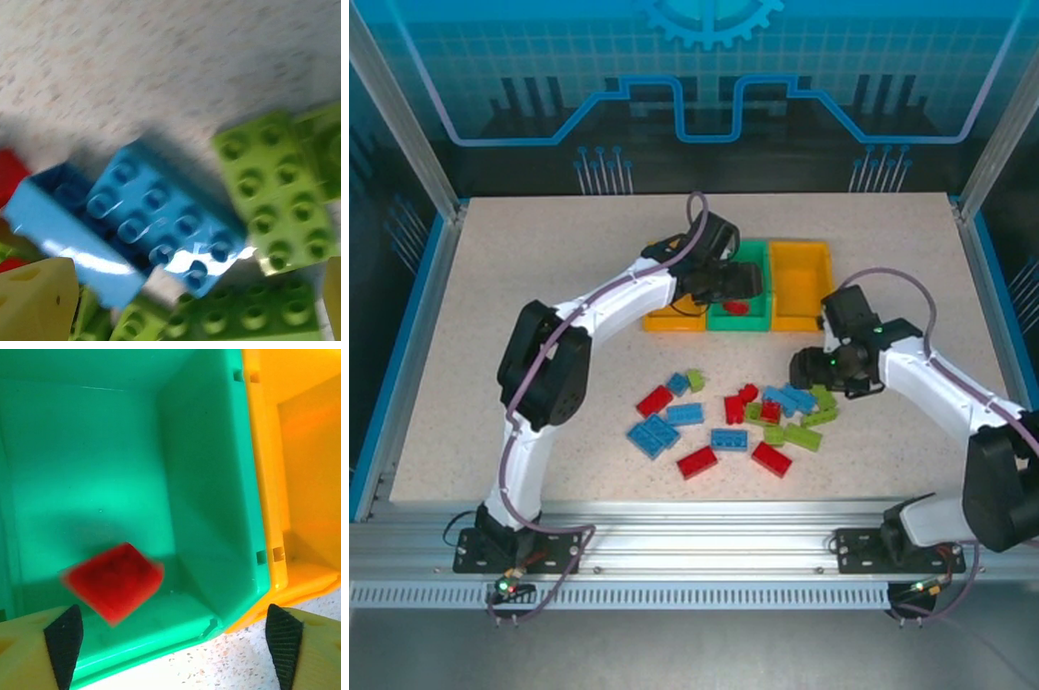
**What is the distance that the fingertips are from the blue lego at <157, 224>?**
2.2 inches.

